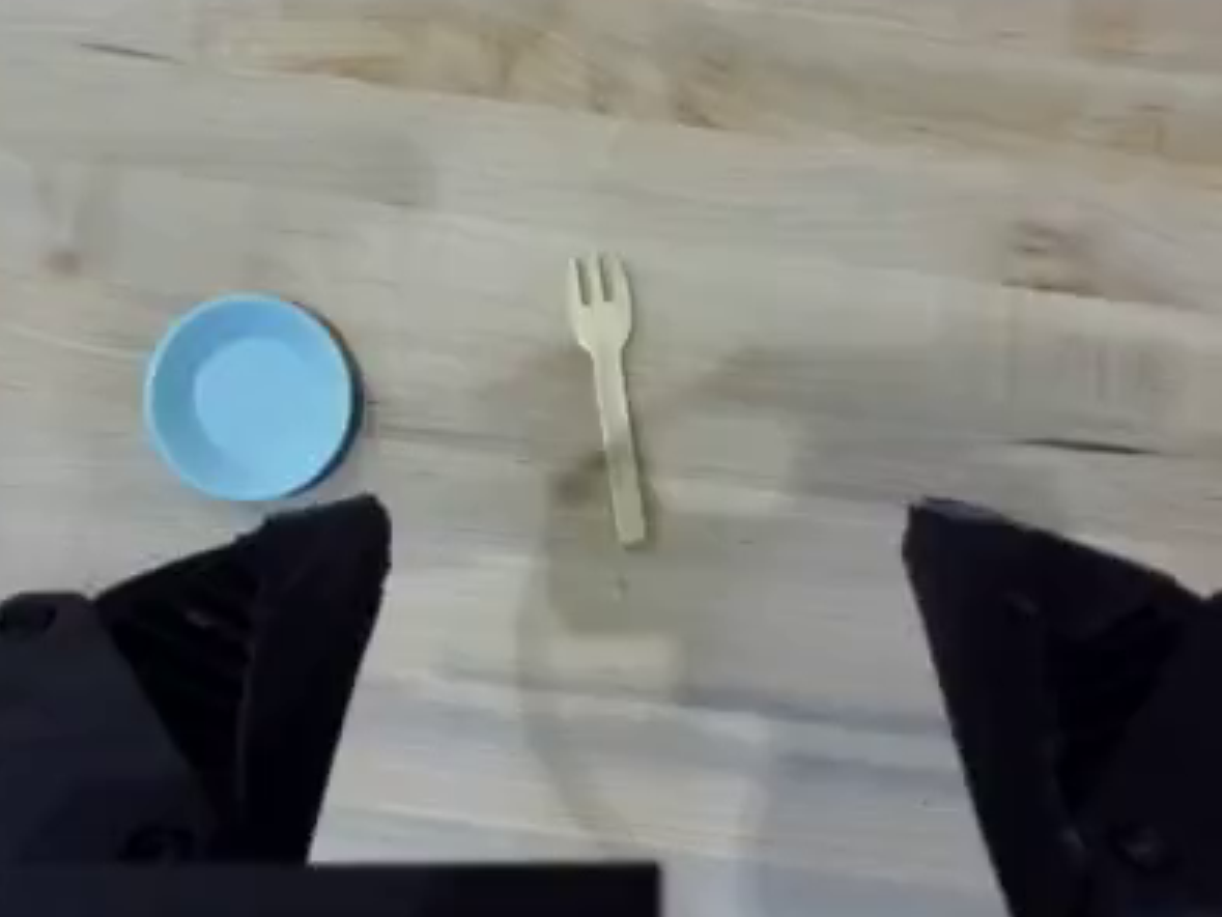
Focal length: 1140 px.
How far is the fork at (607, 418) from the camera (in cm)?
44.3
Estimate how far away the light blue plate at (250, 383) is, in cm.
43.1
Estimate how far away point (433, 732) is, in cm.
44.5
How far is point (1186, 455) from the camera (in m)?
0.444
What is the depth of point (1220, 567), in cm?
44.5
